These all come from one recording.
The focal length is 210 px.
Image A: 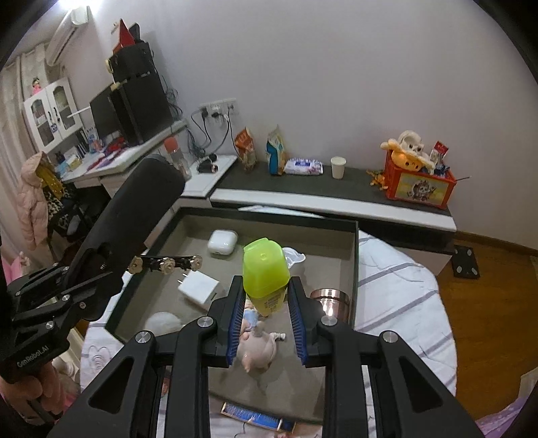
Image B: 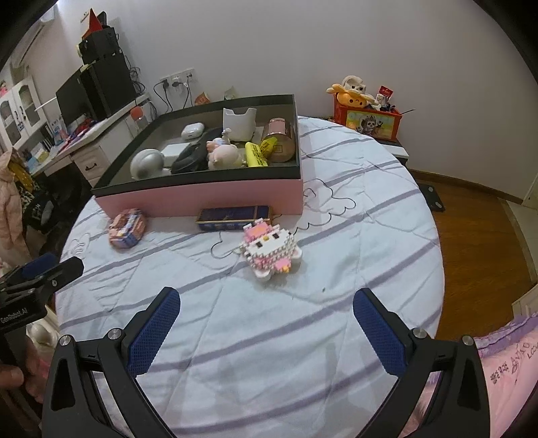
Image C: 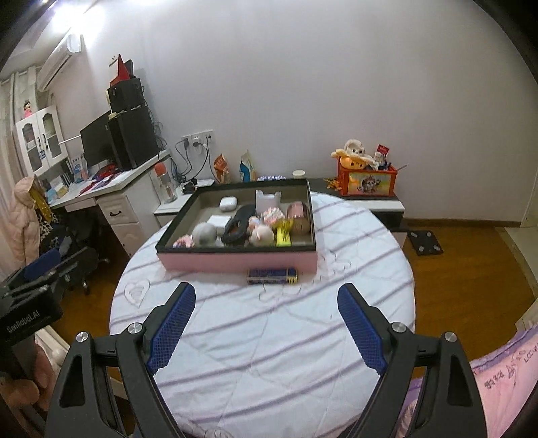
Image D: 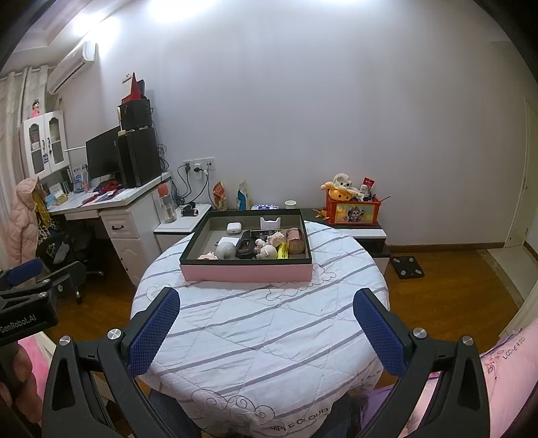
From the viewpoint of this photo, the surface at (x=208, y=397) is 222 mm away.
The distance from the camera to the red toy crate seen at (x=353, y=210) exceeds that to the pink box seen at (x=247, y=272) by 752 mm.
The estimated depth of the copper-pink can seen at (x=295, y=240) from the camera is 487 mm.
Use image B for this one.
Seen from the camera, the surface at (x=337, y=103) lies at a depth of 852 mm.
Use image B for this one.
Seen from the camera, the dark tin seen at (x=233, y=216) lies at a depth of 209 mm.
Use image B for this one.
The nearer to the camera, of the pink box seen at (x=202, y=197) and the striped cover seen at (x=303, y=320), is the striped cover.
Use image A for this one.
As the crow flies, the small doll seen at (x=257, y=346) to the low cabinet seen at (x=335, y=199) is 785 mm.
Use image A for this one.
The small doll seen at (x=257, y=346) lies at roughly 175 mm from the camera.
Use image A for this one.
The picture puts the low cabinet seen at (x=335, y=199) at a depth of 852 mm.
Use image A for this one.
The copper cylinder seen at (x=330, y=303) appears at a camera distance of 195 mm.
